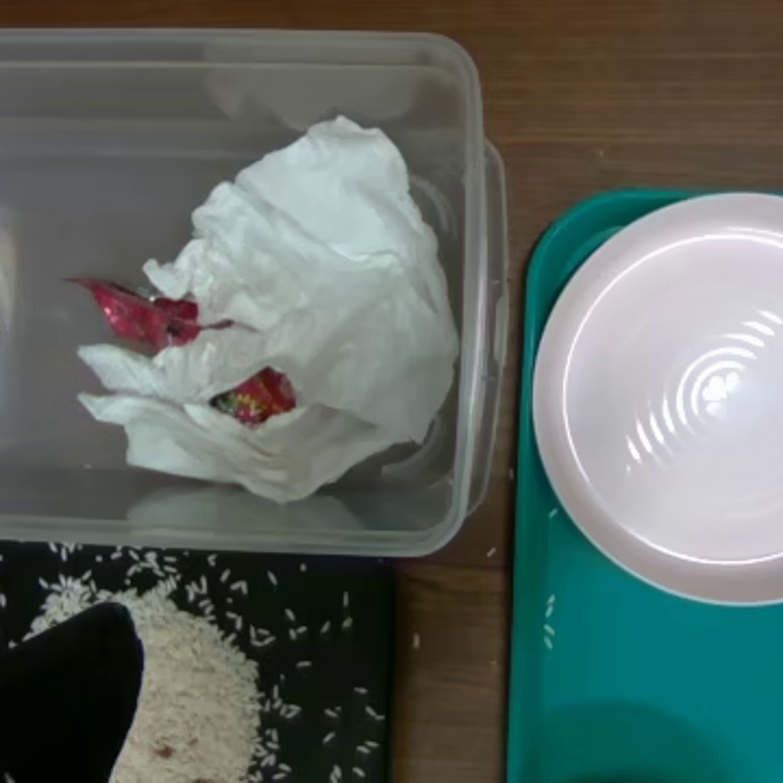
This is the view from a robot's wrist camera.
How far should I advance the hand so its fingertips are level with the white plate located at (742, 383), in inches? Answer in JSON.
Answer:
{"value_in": 9}
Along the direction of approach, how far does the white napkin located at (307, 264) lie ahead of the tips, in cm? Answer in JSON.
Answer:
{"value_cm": 25}
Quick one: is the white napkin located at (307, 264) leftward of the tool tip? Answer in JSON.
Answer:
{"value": true}
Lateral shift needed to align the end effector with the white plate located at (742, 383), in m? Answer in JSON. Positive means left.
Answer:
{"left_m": -0.12}
